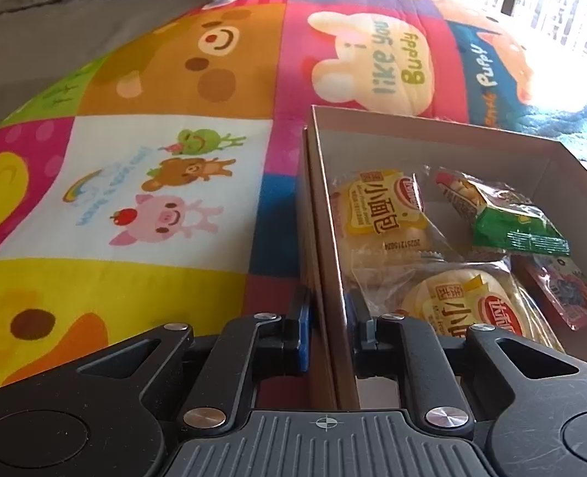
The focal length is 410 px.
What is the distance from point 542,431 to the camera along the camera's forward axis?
2.08 inches

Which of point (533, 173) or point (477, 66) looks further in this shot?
point (477, 66)

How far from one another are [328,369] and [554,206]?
225 mm

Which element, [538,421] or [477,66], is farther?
[477,66]

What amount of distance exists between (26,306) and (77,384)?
0.549ft

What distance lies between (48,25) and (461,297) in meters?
1.09

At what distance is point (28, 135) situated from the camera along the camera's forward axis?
0.35 m

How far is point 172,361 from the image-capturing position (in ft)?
0.26

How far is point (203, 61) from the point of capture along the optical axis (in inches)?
14.63

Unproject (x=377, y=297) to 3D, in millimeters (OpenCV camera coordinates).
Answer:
(39, 28, 189)

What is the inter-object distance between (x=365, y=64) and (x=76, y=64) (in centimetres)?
55.5

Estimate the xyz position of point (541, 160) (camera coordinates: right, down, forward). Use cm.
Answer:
(18.2, -5.4, 25.9)

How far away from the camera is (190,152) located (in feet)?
1.10

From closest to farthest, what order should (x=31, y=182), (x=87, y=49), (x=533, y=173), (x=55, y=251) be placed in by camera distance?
1. (x=55, y=251)
2. (x=533, y=173)
3. (x=31, y=182)
4. (x=87, y=49)

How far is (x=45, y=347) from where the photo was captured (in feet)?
0.57

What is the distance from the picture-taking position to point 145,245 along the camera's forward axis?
234 mm

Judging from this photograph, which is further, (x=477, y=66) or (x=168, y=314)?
(x=477, y=66)

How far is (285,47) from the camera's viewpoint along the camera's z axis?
381 mm

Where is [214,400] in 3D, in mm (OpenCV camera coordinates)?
(-14, 28, 67)

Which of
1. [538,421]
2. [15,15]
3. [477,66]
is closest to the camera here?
[538,421]

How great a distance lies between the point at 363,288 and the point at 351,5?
1.276 feet

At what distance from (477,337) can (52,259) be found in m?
0.24

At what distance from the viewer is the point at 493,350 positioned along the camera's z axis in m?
0.08
